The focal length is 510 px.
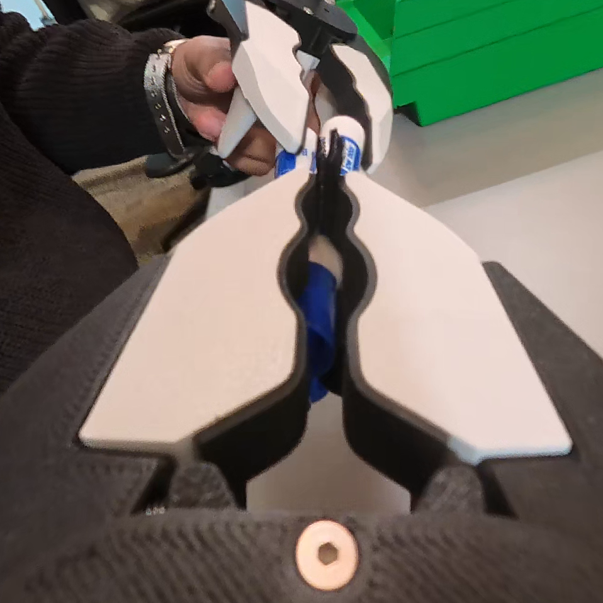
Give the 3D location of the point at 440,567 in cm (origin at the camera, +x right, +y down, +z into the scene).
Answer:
(1.4, 2.5, 5.5)

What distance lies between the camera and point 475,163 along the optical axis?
1.040 ft

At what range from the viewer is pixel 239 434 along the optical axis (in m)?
0.073

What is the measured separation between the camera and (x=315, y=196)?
12.6 centimetres

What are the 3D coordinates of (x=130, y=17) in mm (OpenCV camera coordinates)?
(-314, -533, 872)

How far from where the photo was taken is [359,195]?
113mm

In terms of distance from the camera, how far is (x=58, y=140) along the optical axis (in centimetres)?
39.0

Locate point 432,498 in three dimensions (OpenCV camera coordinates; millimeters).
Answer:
(16, 21, 64)

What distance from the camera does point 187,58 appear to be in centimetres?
29.7

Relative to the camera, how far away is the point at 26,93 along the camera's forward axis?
36.9 cm

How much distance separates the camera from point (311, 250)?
13.1 cm

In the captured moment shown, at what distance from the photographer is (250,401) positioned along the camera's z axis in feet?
0.243
